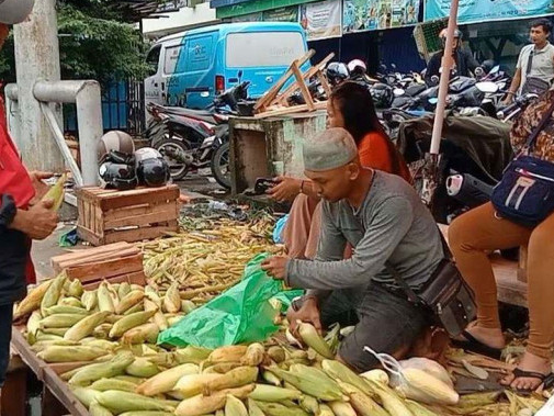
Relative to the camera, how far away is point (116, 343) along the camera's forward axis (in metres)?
3.84

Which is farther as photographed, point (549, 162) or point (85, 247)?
point (85, 247)

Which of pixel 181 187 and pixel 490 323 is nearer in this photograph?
pixel 490 323

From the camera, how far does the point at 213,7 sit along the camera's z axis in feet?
85.7

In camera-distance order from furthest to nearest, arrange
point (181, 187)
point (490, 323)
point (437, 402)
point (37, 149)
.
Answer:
1. point (181, 187)
2. point (37, 149)
3. point (490, 323)
4. point (437, 402)

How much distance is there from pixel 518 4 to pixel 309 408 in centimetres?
1157

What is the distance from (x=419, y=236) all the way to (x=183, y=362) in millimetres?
1231

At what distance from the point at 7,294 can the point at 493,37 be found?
14431 mm

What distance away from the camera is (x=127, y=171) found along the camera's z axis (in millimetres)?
7127

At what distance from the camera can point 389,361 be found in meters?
3.43

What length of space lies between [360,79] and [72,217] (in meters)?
4.93

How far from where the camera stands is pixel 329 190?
137 inches

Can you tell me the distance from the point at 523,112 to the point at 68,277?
9.43 feet

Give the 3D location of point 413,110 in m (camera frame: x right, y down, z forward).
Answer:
(1.77, -1.28, 10.28)

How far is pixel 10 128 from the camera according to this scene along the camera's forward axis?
34.8ft

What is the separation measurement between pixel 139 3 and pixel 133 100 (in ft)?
7.37

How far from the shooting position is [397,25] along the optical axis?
55.5ft

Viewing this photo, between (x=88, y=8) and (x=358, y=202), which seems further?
(x=88, y=8)

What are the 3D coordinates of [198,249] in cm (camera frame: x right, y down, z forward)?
(-66, 35, 649)

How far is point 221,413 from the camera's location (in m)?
3.05

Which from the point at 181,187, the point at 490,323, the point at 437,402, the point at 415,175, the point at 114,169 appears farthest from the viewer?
the point at 181,187

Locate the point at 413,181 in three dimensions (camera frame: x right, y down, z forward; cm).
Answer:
(92, -18, 531)

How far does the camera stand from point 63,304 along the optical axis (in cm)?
429
